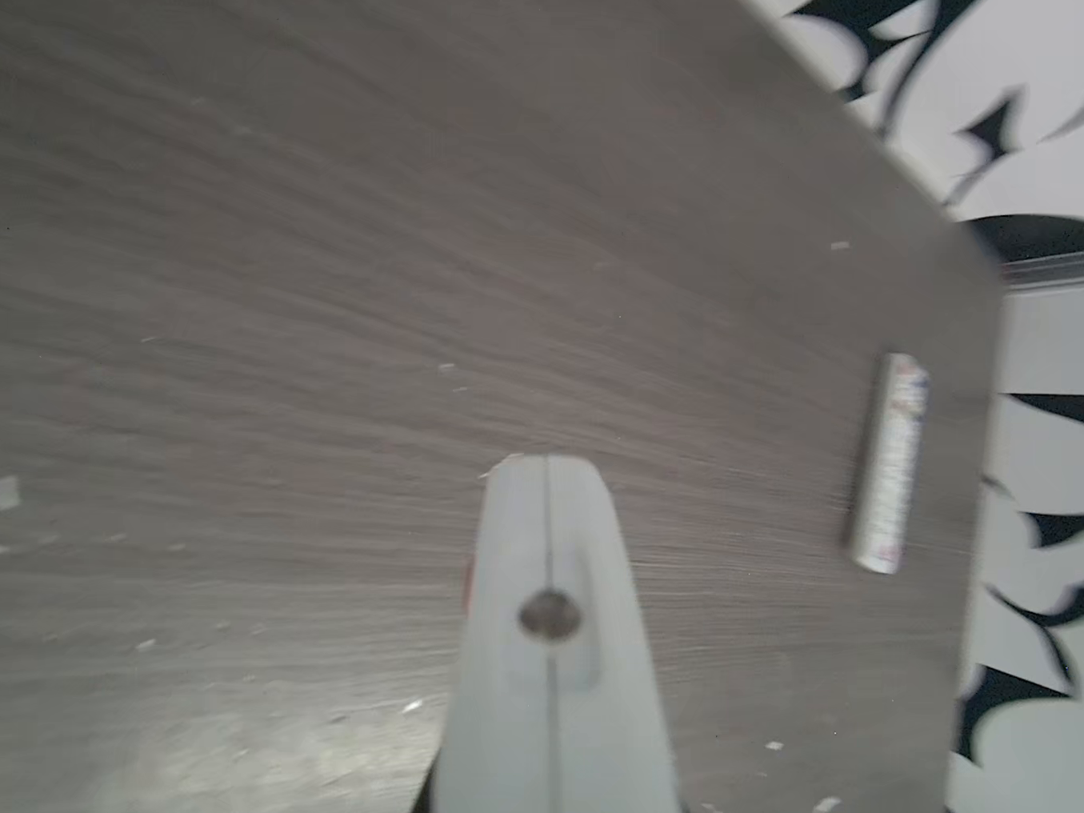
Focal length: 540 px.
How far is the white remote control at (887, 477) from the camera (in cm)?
46.0
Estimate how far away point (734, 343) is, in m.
0.385
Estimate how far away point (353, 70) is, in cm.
23.5
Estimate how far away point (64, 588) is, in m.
0.189
